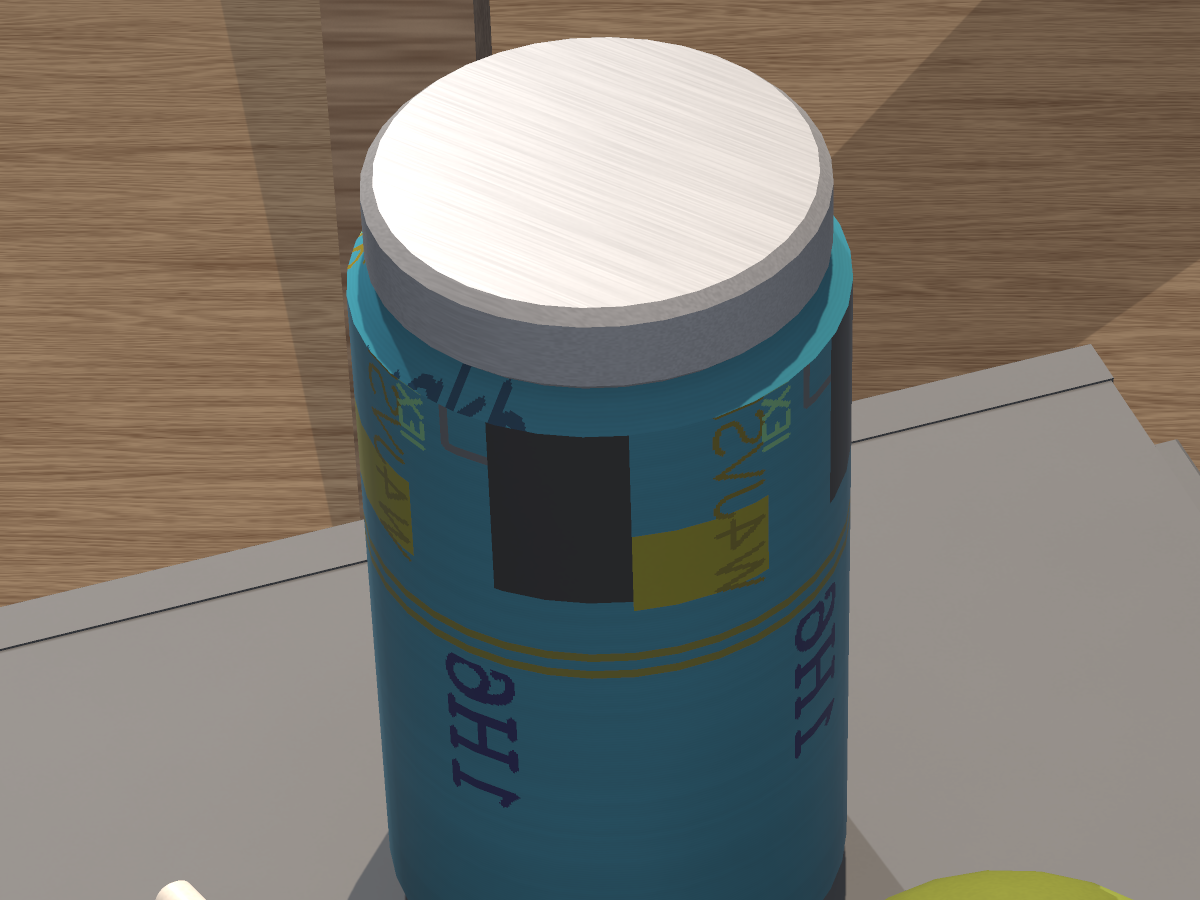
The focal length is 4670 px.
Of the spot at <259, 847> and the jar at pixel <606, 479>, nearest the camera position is the jar at pixel <606, 479>.
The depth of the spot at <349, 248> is 247.0 cm.
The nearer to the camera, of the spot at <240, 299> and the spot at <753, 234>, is the spot at <753, 234>.
